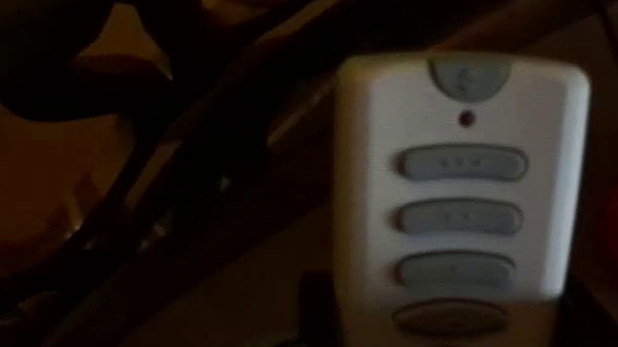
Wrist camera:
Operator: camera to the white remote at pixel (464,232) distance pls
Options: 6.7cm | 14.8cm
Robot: 14.8cm
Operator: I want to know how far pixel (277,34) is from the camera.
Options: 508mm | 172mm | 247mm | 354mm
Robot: 508mm
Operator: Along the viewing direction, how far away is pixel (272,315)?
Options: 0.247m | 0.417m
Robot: 0.247m
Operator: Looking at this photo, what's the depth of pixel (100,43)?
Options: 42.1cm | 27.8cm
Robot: 42.1cm
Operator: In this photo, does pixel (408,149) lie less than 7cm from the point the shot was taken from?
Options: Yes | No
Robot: No
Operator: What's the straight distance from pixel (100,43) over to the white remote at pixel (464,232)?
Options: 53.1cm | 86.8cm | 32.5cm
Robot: 32.5cm
